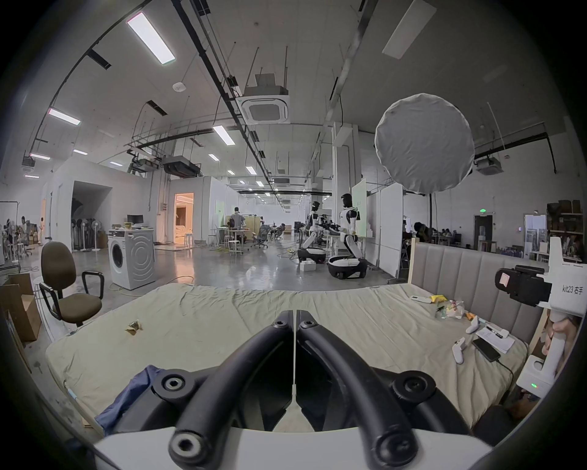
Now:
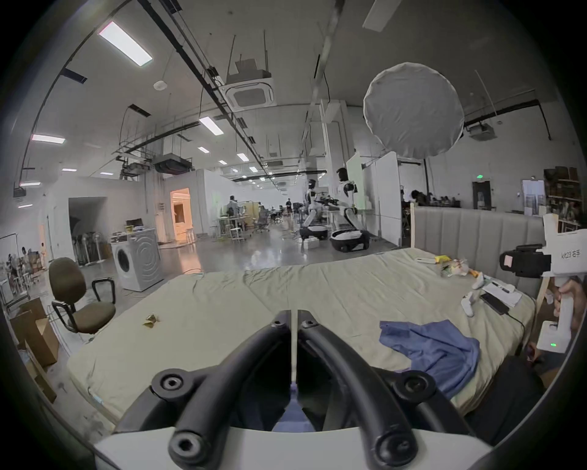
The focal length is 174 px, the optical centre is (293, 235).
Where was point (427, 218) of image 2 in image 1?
[427, 255]
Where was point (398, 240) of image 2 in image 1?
[396, 272]
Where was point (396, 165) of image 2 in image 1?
[401, 195]
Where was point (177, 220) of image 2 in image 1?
[178, 223]
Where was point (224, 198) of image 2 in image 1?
[228, 209]
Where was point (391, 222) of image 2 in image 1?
[390, 253]
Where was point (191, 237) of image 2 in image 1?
[189, 243]
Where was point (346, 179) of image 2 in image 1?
[349, 205]
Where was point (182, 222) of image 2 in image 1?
[183, 225]
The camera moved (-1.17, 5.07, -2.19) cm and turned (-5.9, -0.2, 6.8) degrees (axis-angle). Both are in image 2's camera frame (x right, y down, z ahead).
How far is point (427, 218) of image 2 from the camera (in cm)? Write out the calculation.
Match in image 1: (427, 255)
Lens distortion: too large to triangulate
Depth by eye ≈ 105.7 cm
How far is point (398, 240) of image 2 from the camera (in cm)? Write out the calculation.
Match in image 1: (396, 272)
Lens distortion: too large to triangulate
Depth by eye ≈ 280.5 cm
